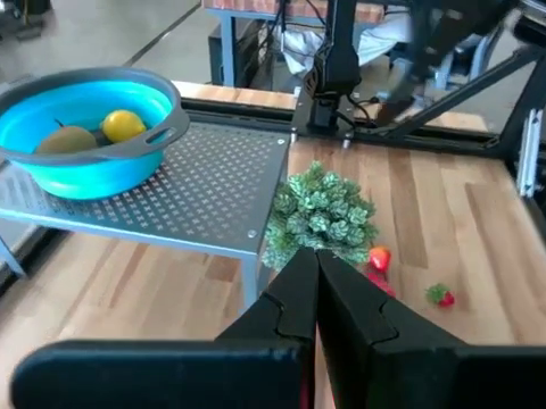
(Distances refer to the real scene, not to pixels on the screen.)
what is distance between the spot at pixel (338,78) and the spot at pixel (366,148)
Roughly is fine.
15 cm.
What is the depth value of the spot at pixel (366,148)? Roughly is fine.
73 cm.
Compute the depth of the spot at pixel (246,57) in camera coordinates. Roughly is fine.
205 cm.
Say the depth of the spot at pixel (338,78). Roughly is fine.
66 cm.
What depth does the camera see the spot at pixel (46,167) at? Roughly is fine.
33 cm.
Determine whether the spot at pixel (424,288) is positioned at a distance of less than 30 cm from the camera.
No.
